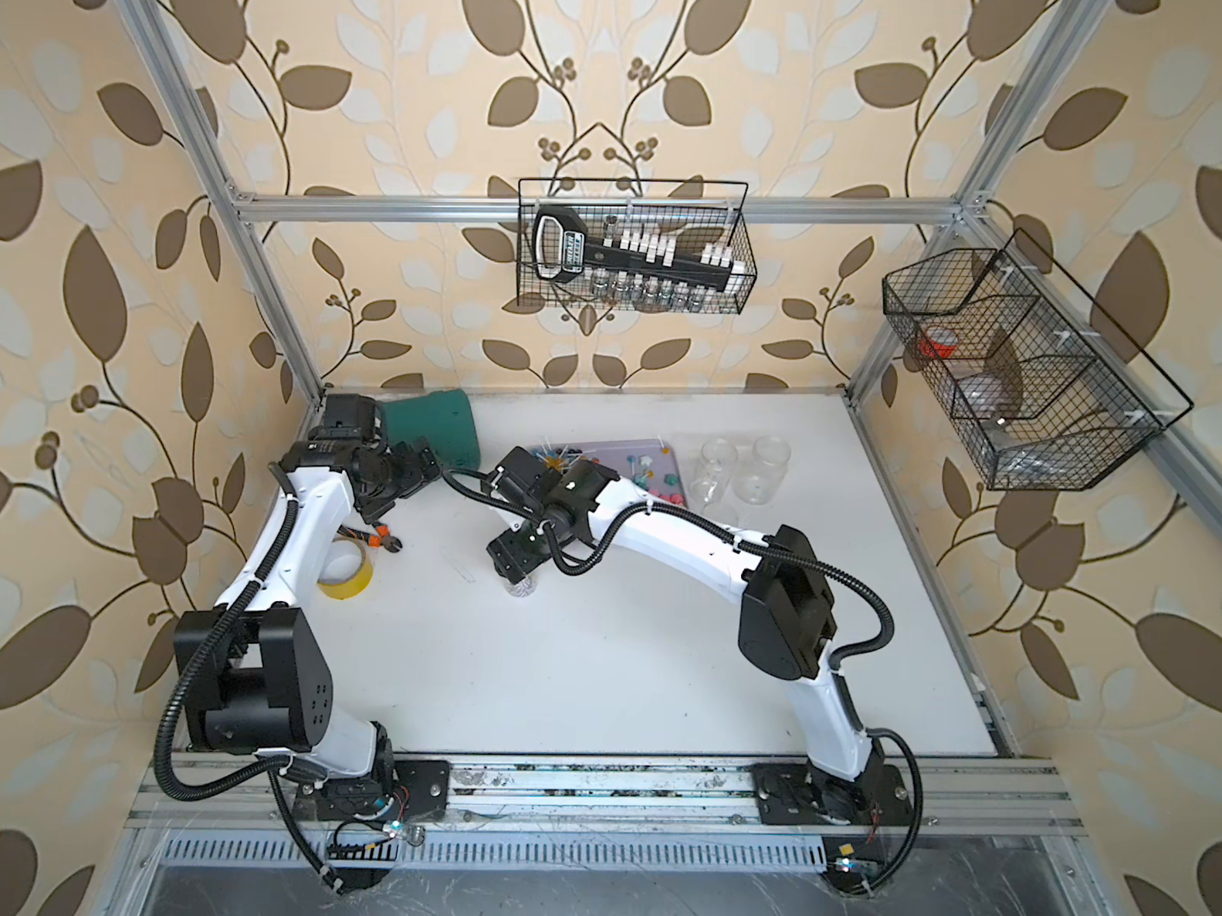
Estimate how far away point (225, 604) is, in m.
0.452
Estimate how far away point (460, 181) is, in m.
0.922
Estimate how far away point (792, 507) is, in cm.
103.7
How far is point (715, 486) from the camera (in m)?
1.011
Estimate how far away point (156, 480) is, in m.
0.789
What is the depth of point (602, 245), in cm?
85.7
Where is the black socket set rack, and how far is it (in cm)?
(630, 269), 87.1 cm
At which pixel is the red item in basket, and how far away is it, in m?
(941, 345), 0.825 m
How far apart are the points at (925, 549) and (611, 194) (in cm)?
84.7
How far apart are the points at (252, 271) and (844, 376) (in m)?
1.200
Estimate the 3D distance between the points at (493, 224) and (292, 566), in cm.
69.8
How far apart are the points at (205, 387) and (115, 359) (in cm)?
20.3
